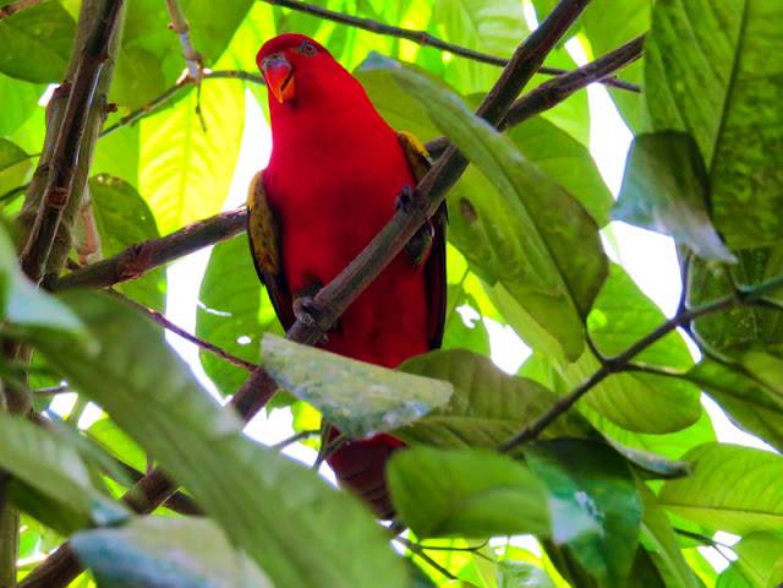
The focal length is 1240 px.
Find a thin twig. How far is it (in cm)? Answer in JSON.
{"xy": [559, 90], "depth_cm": 62.2}
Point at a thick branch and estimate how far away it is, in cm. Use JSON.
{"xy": [155, 252], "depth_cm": 66.7}
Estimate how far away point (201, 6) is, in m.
0.755
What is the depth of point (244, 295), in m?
0.808
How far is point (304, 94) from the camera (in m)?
0.908
